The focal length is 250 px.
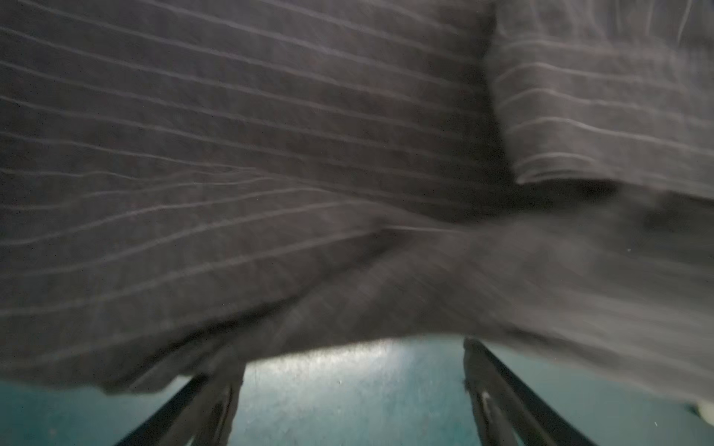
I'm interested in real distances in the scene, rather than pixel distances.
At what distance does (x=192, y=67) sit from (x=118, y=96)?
0.035 meters

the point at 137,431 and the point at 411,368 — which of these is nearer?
the point at 137,431

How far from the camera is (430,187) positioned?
0.158 metres

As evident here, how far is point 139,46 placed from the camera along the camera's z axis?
4.51 inches

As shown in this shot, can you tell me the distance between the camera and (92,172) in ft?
0.365

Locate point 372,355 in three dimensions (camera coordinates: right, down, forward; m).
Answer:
(0.013, 0.087, 0.169)

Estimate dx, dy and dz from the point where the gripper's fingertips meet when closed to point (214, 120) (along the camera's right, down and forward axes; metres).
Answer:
(-0.069, -0.096, 0.030)

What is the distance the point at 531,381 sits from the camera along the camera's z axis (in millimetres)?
220

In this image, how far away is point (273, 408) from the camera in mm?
151

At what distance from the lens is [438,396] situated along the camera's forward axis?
0.621ft

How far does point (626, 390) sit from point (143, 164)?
1.516ft

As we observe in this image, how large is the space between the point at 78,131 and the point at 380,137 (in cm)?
14.3

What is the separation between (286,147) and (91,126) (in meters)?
0.084

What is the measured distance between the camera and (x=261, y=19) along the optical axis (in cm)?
12.6

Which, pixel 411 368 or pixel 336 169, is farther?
pixel 411 368

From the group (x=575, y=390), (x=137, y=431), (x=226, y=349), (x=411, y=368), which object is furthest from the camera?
(x=575, y=390)

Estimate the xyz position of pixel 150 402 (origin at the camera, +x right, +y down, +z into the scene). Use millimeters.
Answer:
(-106, 91, 131)

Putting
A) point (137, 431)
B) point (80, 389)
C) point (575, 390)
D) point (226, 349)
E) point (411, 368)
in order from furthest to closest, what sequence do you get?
point (575, 390) > point (411, 368) > point (80, 389) > point (226, 349) > point (137, 431)

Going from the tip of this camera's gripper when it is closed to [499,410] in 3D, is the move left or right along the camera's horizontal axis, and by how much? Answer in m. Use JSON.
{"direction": "right", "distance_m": 0.045}

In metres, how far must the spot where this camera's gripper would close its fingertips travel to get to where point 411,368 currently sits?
0.108

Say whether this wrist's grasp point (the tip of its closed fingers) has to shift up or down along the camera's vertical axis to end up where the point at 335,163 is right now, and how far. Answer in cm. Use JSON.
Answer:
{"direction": "up", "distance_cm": 7.9}

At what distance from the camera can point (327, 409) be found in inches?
6.38

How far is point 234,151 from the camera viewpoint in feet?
0.418

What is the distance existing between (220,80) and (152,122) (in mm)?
36

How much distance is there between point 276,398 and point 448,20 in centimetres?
24.1

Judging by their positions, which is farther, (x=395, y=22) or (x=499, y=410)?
(x=395, y=22)

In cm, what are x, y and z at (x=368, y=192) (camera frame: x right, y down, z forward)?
(0.8, -1.4, 14.7)
